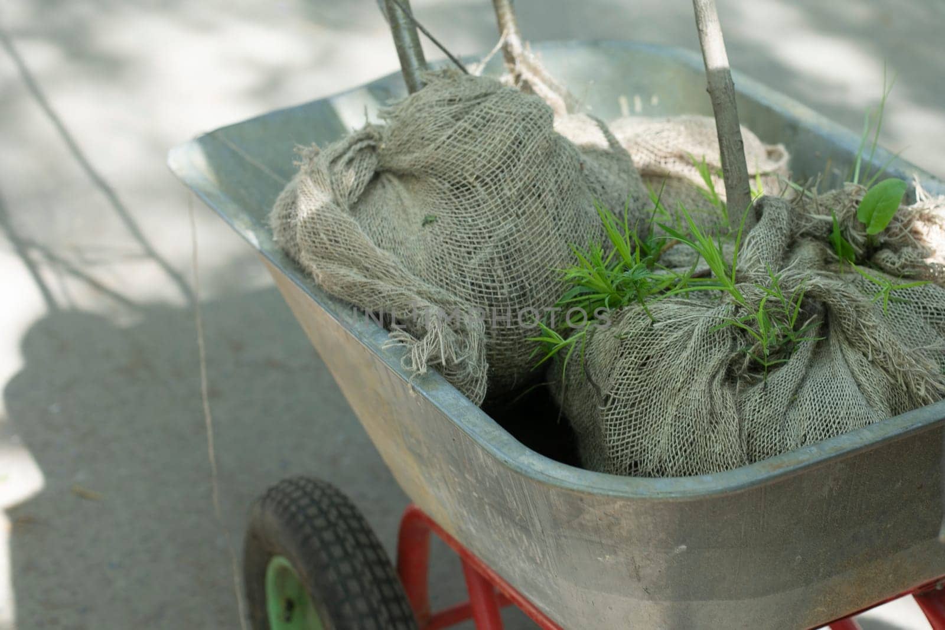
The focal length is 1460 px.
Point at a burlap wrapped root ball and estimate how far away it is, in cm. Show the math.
Pixel: (455, 222)
Opposite edges: (305, 267), (633, 168)
Apparent size = sqrt((633 - 305)^2 + (267 - 168)^2) = 343 px
Physical size ≈ 34.0 cm
Depth = focal length * physical size / apparent size = 1460 * 34.0 / 343 = 144.7 cm
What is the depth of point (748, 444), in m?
1.26
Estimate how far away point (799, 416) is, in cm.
125.0
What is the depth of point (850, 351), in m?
1.29
